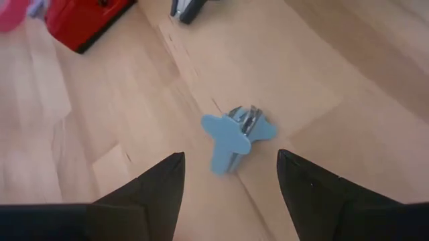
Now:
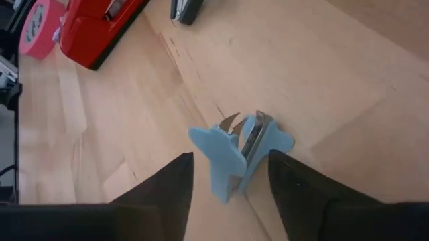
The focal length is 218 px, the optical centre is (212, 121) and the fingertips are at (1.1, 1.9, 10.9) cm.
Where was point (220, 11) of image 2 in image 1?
[217, 16]
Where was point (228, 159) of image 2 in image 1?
[235, 141]
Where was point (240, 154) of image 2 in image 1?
[246, 138]
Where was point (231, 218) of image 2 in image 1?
[224, 190]
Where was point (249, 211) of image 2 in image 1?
[239, 184]
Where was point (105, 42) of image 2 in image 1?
[97, 27]
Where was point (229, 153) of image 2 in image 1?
[236, 136]
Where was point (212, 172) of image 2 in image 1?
[214, 151]
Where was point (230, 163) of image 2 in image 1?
[236, 144]
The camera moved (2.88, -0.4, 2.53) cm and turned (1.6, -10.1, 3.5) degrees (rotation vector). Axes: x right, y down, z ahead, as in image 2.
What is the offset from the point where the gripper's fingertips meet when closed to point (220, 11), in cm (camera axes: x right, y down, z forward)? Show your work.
Match in image 1: (217, 16)
Lens distortion: small
Without the rotation = (217, 16) rotated by (-1.6, 10.1, -3.5) degrees = (249, 20)
Parallax in x = 249 − 220 = 29 px
Pixels from centre = 249 − 212 = 37 px
Depth = (focal length × move right − pixels from centre × move ahead) / parallax = (218 × 2.88 − 37 × 2.53) / 29 = (627.84 − 93.61) / 29 = 534.23 / 29 = 18.4 cm
Right of the camera = (x − centre x) × depth / focal length = (220 − 212) × 18.4 / 218 = 0.7 cm
Down from the camera = (y − centre y) × depth / focal length = (11 − 121) × 18.4 / 218 = -9.3 cm
Offset = (right, down, depth) − fingertips = (0.7, -9.3, 18.4) − (1.1, 1.9, 10.9) = (-0.4, -11.2, 7.5) cm
Between the fingers? no
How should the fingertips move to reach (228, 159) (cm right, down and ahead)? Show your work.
Match in image 1: (235, 141)
Lens distortion: small
Without the rotation = (235, 141) rotated by (-1.6, 10.1, -3.5) degrees = (277, 145)
Parallax in x = 277 − 228 = 49 px
Pixels from centre = 277 − 212 = 65 px
Depth = (focal length × move right − pixels from centre × move ahead) / parallax = (218 × 2.88 − 65 × 2.53) / 49 = (627.84 − 164.45) / 49 = 463.39 / 49 = 9.5 cm
Right of the camera = (x − centre x) × depth / focal length = (228 − 212) × 9.5 / 218 = 0.7 cm
Down from the camera = (y − centre y) × depth / focal length = (159 − 121) × 9.5 / 218 = 1.7 cm
Offset = (right, down, depth) − fingertips = (0.7, 1.7, 9.5) − (1.1, 1.9, 10.9) = (-0.4, -0.2, -1.4) cm
Between the fingers? yes
